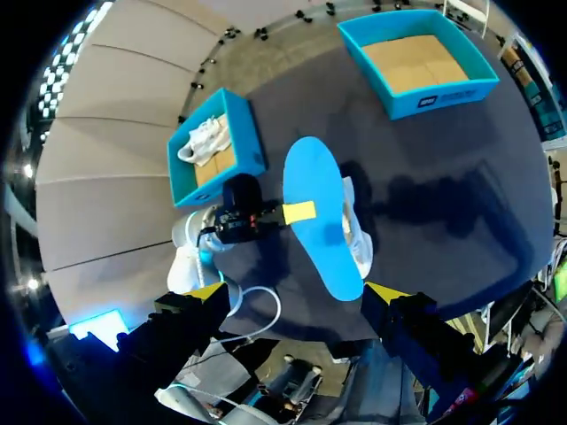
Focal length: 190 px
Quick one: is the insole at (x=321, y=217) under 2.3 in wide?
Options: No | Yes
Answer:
No
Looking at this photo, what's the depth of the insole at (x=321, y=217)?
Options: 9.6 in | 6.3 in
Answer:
9.6 in
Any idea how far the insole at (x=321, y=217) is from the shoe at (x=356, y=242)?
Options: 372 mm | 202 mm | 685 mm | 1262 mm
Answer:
202 mm
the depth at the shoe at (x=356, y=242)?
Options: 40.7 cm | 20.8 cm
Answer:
40.7 cm
